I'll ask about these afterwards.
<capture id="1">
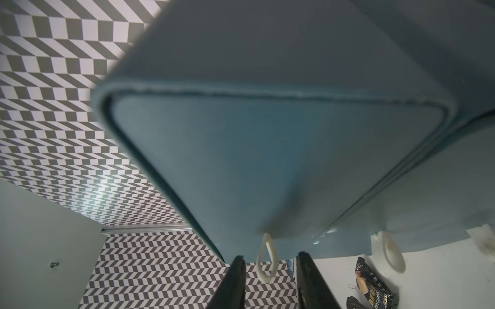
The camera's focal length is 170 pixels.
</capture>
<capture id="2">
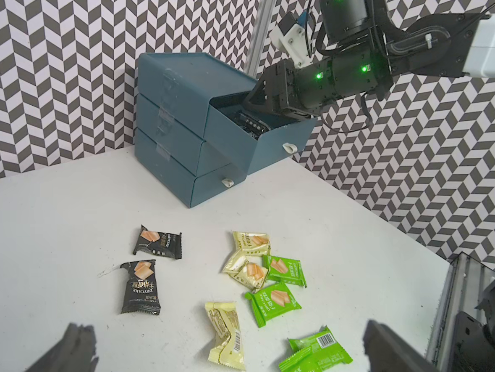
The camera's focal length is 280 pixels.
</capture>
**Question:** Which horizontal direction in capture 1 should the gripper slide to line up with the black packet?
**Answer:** right

